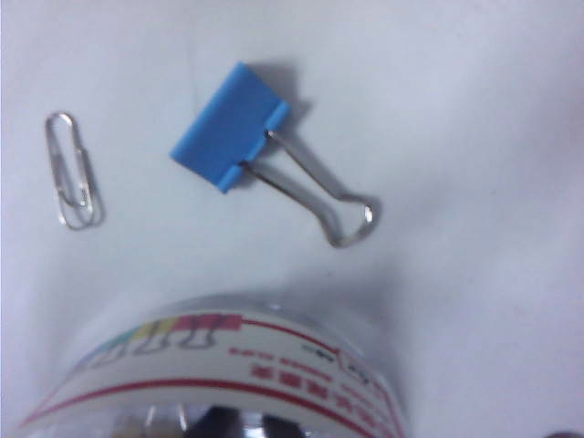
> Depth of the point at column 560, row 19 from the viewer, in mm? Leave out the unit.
73
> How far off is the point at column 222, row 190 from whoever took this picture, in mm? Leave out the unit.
76
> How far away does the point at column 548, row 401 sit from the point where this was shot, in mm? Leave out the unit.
87
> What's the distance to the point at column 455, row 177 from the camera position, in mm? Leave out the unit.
79
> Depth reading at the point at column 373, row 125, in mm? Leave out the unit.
78
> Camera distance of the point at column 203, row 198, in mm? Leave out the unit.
81
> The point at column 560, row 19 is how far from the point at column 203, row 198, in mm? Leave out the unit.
73
